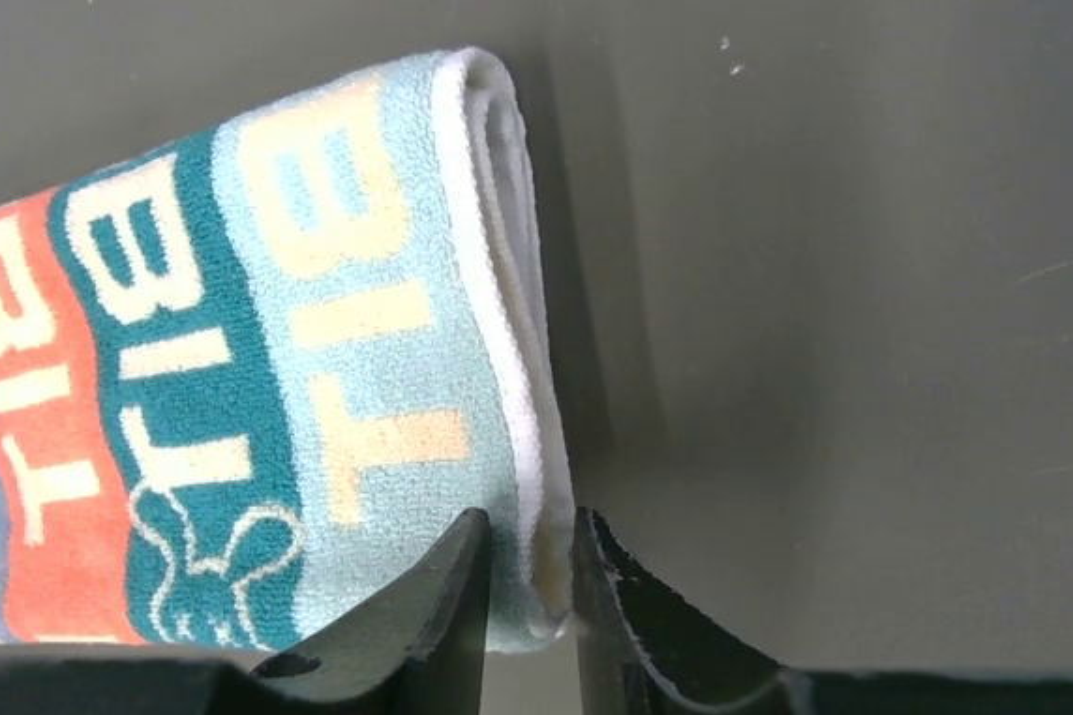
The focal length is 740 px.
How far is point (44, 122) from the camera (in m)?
0.22
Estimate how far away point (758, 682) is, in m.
0.07
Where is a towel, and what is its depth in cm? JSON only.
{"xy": [246, 351], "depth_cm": 17.0}
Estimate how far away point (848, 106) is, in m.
0.13
